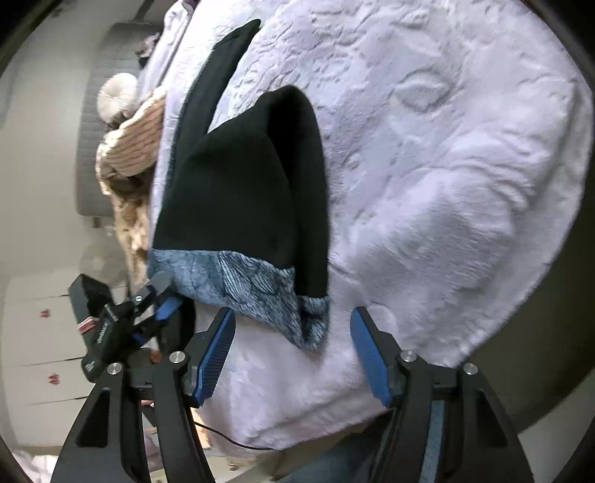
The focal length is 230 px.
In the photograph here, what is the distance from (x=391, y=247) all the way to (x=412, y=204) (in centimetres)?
2.3

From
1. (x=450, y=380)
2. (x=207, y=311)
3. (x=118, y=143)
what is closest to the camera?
(x=450, y=380)

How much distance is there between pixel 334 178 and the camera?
12.9 cm

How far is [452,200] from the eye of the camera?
77 millimetres

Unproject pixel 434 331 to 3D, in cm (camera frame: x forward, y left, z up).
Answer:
(9.6, -7.2, -4.0)

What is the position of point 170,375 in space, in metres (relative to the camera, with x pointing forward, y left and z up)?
(0.065, 0.044, -0.044)

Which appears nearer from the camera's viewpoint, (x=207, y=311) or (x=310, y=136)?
(x=310, y=136)

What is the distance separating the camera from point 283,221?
0.133 metres

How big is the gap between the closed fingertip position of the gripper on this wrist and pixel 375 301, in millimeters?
46

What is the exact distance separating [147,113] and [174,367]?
1.856 feet

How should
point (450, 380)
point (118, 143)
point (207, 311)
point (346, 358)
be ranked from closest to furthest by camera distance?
1. point (450, 380)
2. point (346, 358)
3. point (207, 311)
4. point (118, 143)

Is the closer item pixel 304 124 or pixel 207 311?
pixel 304 124

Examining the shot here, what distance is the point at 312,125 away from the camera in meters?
0.127

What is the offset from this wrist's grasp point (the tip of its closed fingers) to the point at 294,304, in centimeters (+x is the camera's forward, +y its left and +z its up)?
(0.3, 0.1, 0.7)

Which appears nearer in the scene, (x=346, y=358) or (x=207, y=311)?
(x=346, y=358)

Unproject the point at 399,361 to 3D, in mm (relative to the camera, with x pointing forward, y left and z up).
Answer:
(71, -39, -39)

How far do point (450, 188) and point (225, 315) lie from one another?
121 mm

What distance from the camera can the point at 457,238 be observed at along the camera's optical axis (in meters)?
0.080

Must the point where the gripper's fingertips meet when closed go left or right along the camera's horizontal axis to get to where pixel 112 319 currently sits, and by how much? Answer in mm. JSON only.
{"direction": "left", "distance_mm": 185}

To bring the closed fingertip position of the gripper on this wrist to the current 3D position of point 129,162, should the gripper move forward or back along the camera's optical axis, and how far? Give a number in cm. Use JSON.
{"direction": "forward", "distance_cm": 29.4}

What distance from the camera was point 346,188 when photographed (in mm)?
124

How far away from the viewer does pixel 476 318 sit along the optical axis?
0.263 ft

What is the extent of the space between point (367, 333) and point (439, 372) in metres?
0.038

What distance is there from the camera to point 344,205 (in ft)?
0.414

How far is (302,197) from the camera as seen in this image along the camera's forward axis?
0.429ft

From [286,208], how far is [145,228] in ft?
2.071

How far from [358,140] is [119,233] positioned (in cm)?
100.6
